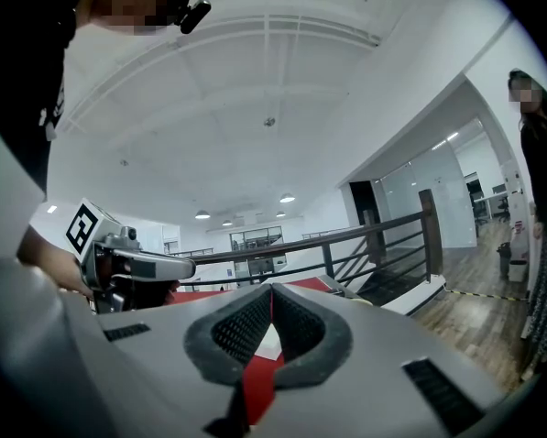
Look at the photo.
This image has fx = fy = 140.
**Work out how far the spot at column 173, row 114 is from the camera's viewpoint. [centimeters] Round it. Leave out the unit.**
206

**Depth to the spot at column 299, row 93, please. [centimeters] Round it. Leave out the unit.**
224

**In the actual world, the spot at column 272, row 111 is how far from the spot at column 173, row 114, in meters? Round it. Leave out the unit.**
2.14

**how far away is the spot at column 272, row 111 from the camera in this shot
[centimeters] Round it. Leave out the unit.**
263

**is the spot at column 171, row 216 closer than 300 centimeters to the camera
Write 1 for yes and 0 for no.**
0

